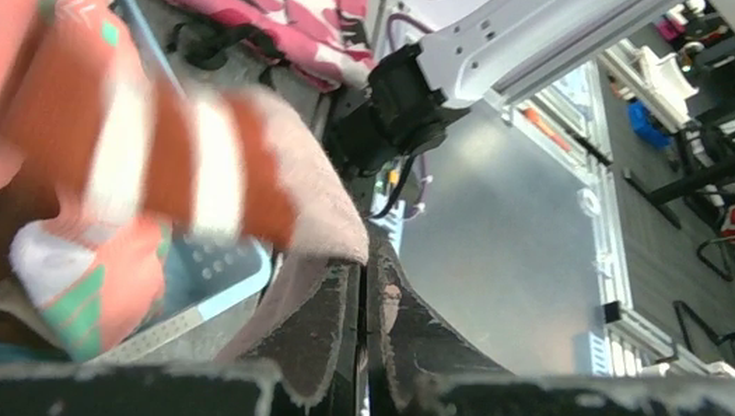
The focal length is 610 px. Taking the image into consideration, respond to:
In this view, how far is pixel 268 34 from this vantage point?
0.572 meters

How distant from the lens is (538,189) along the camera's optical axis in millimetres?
878

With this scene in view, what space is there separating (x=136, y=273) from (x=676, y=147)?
438.2cm

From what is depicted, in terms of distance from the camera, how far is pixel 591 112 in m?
1.144

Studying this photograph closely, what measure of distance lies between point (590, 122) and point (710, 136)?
346.5cm

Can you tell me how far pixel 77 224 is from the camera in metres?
0.310

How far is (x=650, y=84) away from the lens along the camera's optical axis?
136.4 centimetres

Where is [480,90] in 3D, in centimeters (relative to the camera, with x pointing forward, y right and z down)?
(52.0, 9.8, -10.3)

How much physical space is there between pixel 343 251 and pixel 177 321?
0.820 ft

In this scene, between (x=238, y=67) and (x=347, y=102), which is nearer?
(x=238, y=67)

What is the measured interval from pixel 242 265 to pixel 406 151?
0.215 m

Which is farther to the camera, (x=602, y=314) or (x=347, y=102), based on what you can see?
(x=602, y=314)

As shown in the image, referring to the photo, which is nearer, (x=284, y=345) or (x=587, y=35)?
(x=284, y=345)

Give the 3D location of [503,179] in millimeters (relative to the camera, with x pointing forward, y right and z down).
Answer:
(826, 186, -39)

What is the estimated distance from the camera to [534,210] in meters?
0.846

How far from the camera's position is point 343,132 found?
60.0 centimetres

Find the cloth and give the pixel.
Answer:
[308, 206]

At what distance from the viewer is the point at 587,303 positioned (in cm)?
83.8
